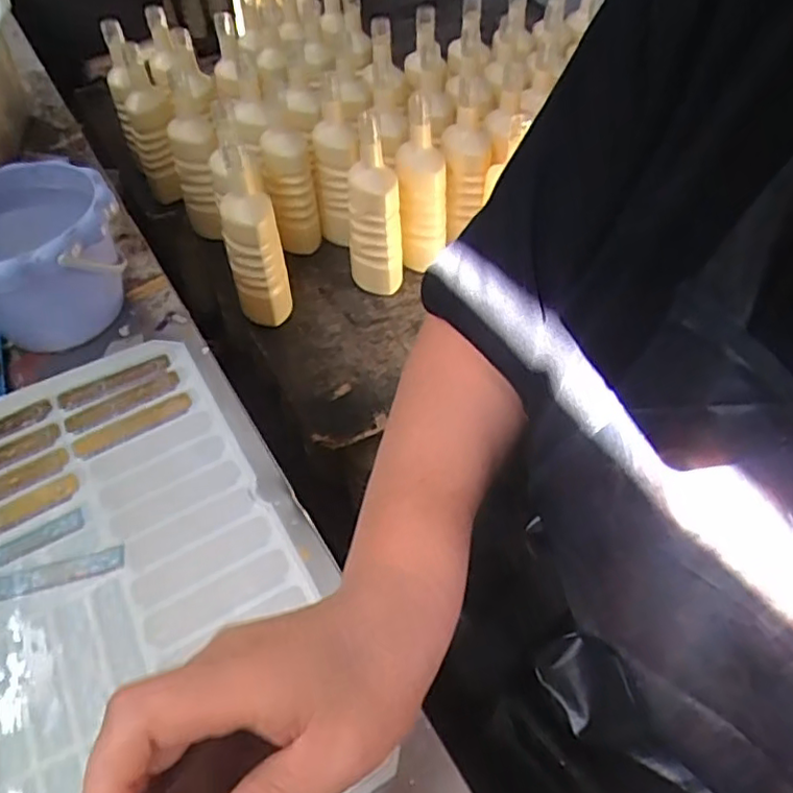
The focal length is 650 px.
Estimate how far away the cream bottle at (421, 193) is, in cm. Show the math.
Endpoints: (419, 91), (419, 274)
Physical span ≈ 25.7 cm
Apparent span = 274 − 91 = 183 px
Depth = focal length × physical span / apparent span = 650 × 25.7 / 183 = 91.3 cm
